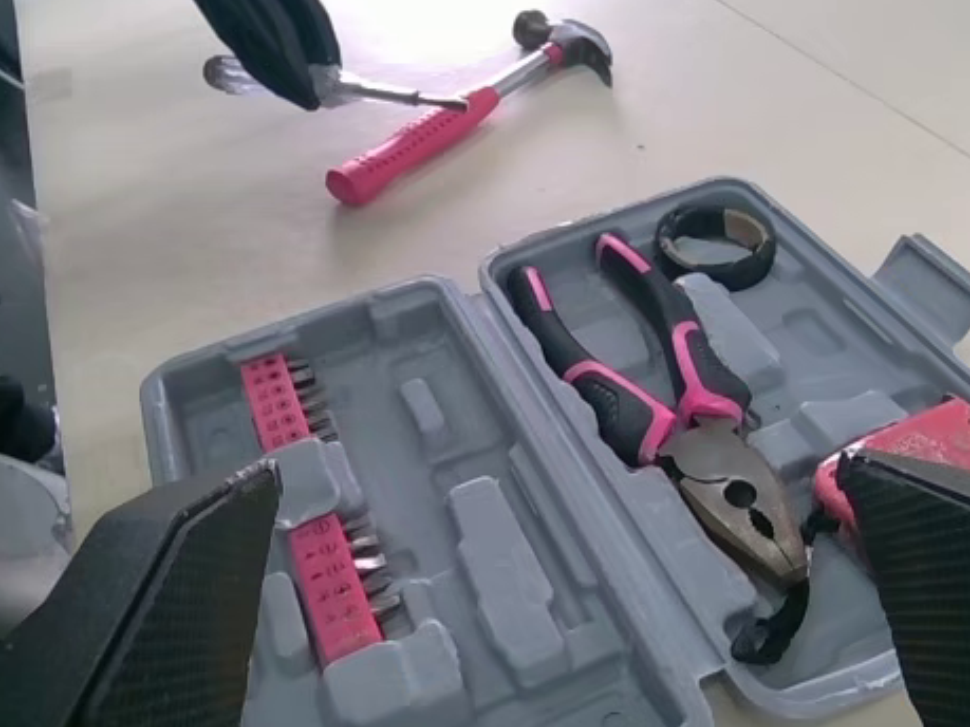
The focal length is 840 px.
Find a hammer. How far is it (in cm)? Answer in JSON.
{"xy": [554, 43], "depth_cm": 45.4}
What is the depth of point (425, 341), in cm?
30.8
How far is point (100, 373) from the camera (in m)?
0.34
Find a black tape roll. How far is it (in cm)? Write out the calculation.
Pixel: (747, 231)
Opposite edges: (662, 219), (772, 265)
Apparent size = sqrt((772 - 662)**2 + (265 - 219)**2) = 119 px
Actual size ~ 4.7 cm
Distance = focal length * actual size / apparent size = 840 * 4.7 / 119 = 33.2 cm
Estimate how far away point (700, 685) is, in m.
0.21
